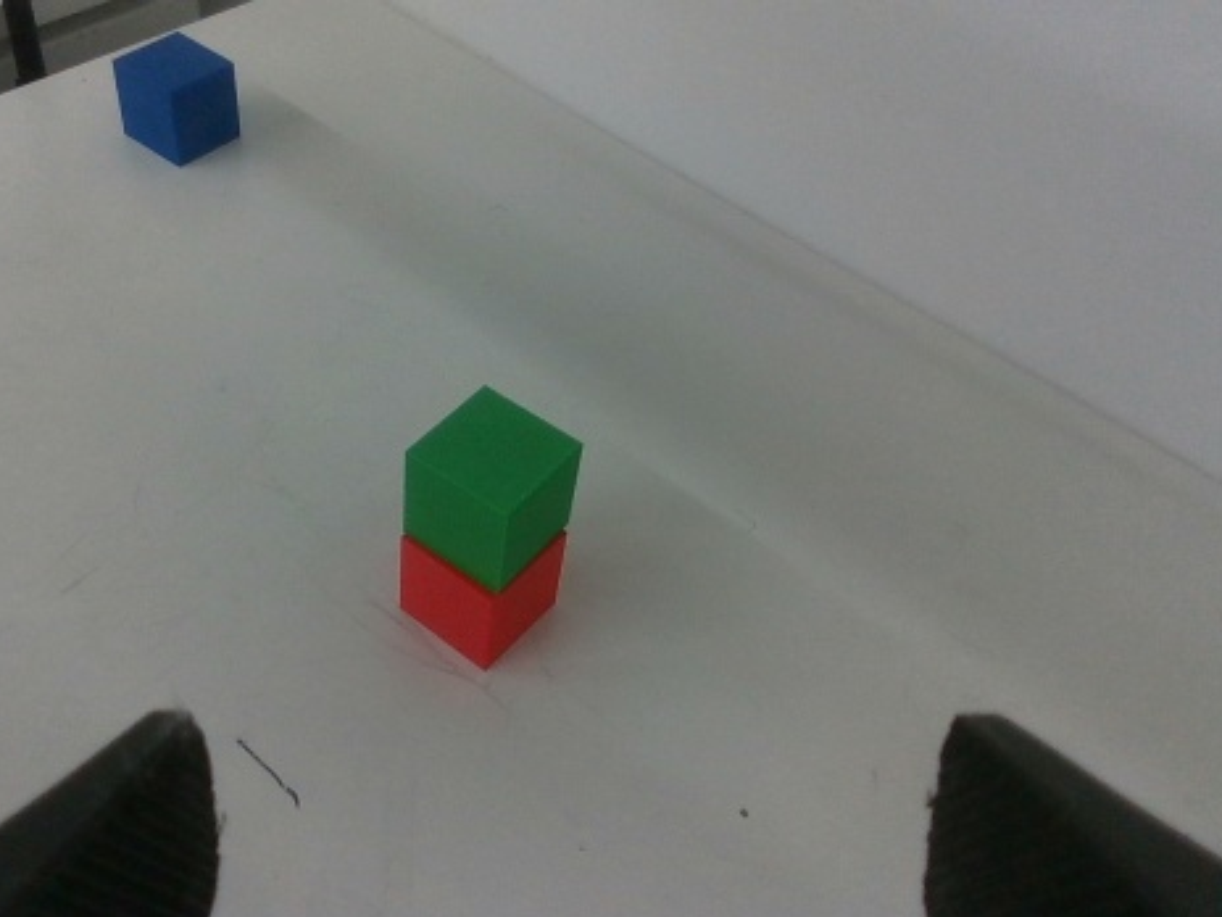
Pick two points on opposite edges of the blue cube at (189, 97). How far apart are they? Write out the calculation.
Physical span: about 6.8 cm
Edge pixels: (122, 108), (234, 91)
Span in pixels = sqrt((234 - 122)^2 + (108 - 91)^2) = 113 px
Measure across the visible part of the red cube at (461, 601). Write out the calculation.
Physical span: about 6.6 cm
Edge pixels: (401, 602), (554, 600)
Span in pixels = sqrt((554 - 401)^2 + (602 - 600)^2) = 153 px
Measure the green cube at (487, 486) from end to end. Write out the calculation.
Physical span: about 6.6 cm
Edge pixels: (442, 554), (534, 416)
Span in pixels = sqrt((534 - 442)^2 + (554 - 416)^2) = 166 px
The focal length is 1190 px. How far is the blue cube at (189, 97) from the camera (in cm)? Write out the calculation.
Distance from the camera = focal length * physical span / span in pixels = 1190 * 6.8 / 113 = 71.6 cm
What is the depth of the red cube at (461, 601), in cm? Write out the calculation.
Distance from the camera = focal length * physical span / span in pixels = 1190 * 6.6 / 153 = 51.3 cm
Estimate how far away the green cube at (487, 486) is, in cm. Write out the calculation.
Distance from the camera = focal length * physical span / span in pixels = 1190 * 6.6 / 166 = 47.3 cm
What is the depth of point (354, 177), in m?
0.743
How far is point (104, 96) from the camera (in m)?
0.777
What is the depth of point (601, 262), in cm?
71.1
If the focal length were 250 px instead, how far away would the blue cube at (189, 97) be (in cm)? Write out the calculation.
Distance from the camera = focal length * physical span / span in pixels = 250 * 6.8 / 113 = 15.0 cm
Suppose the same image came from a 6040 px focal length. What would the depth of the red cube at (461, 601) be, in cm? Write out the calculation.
Distance from the camera = focal length * physical span / span in pixels = 6040 * 6.6 / 153 = 260.5 cm
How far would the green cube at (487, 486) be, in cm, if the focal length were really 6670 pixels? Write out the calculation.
Distance from the camera = focal length * physical span / span in pixels = 6670 * 6.6 / 166 = 265.2 cm
